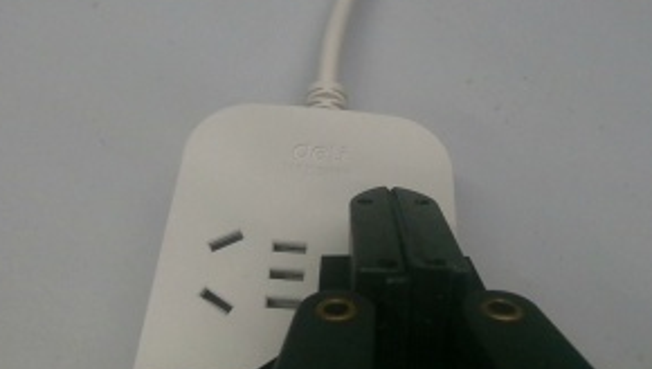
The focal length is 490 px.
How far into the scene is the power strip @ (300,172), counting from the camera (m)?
~0.126 m
